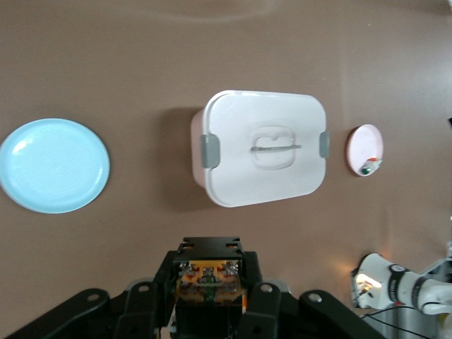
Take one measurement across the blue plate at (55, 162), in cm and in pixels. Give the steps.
Actual span ≈ 18.4 cm
Edge pixels: (54, 119), (54, 212)
Apparent span = 212 - 119 = 93 px
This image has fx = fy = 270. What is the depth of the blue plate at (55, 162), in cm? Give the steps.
Distance = focal length * actual span / apparent span = 270 * 18.4 / 93 = 53.4 cm
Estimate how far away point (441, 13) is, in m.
1.149
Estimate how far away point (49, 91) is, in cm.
52.7
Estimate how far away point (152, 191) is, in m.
0.640
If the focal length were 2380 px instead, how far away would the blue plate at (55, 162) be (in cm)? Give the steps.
Distance = focal length * actual span / apparent span = 2380 * 18.4 / 93 = 470.9 cm
